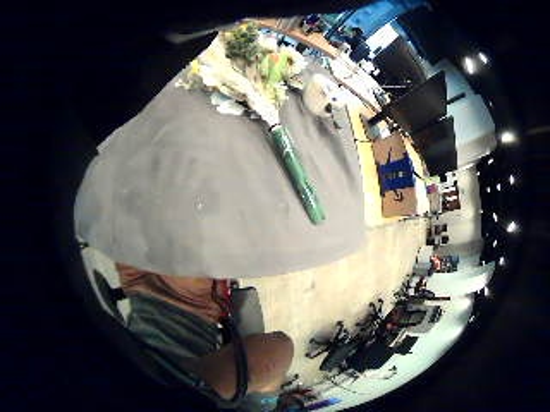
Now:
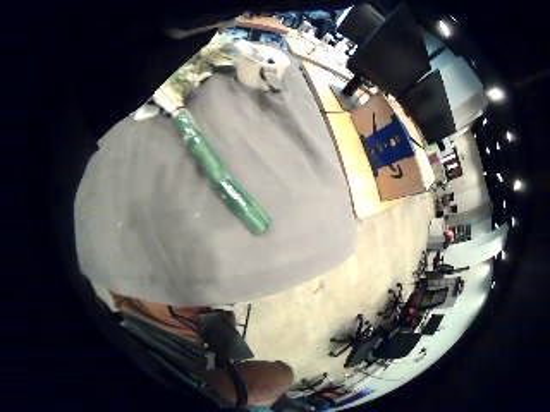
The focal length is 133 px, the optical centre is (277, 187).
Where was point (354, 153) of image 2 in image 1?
[369, 175]
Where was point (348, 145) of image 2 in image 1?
[366, 168]
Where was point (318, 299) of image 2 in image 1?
[307, 298]
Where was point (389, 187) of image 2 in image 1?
[390, 208]
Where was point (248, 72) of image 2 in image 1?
[315, 102]
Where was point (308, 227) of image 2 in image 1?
[340, 222]
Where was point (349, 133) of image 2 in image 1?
[369, 159]
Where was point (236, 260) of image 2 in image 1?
[300, 236]
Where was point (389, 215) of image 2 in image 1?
[382, 233]
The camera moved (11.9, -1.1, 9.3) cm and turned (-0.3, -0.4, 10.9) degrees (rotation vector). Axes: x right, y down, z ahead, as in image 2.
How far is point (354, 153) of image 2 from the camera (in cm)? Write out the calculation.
Same point in image 1: (369, 175)
Lens distortion: too large to triangulate
Depth ≈ 37.1 cm
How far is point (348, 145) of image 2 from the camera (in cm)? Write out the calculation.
Same point in image 1: (366, 168)
Lens distortion: too large to triangulate
Depth ≈ 36.9 cm
